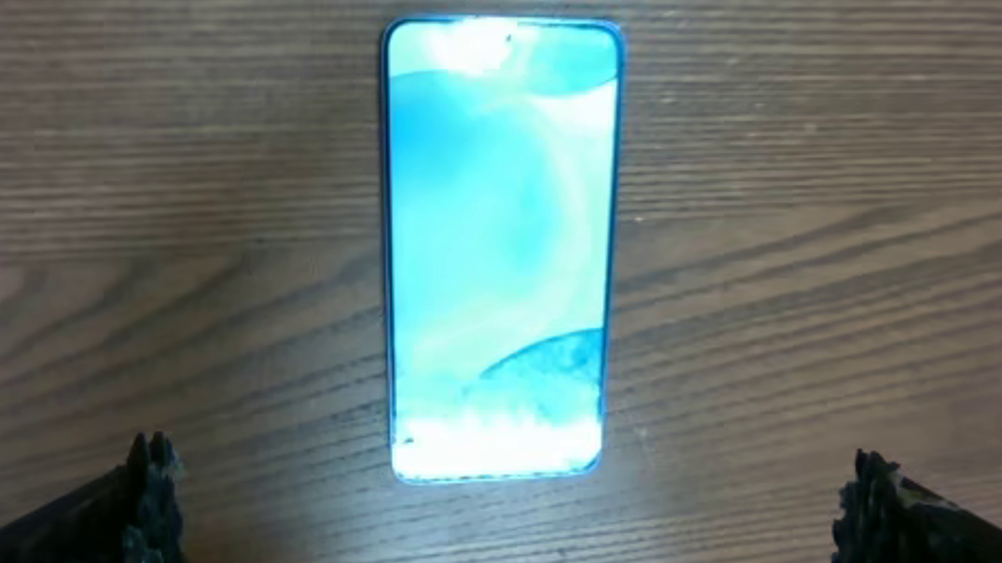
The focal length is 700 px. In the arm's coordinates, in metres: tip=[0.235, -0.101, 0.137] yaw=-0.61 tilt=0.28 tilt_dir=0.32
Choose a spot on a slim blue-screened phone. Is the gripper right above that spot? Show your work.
Slim blue-screened phone: at (501, 85)
Where the gripper would land: (443, 257)
Error right in the picture ≈ 0.018 m
Error up in the picture ≈ 0.055 m
Picture right, in the arm's axes = (cos(yaw), sin(yaw)) = (cos(-0.61), sin(-0.61)) = (0.820, -0.573)
Picture up, in the arm's axes = (-sin(yaw), cos(yaw)) = (0.573, 0.820)
Move = error right × picture right + error up × picture up = 0.018 × (0.820, -0.573) + 0.055 × (0.573, 0.820) = (0.046, 0.035) m
Target = tip + move = (0.235, -0.101) + (0.046, 0.035) = (0.281, -0.066) m
Length of the move = √(0.046² + 0.035²) = 0.058 m
Lined up (within 0.02 m)? 0.058 ≥ 0.02, so no
